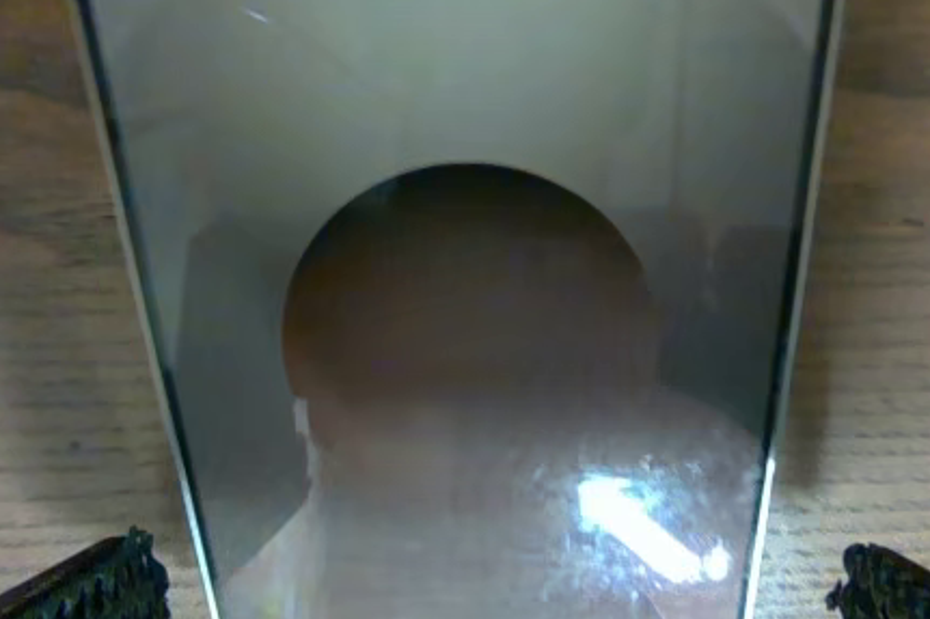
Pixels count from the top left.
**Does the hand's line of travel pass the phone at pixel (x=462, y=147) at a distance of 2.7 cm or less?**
No

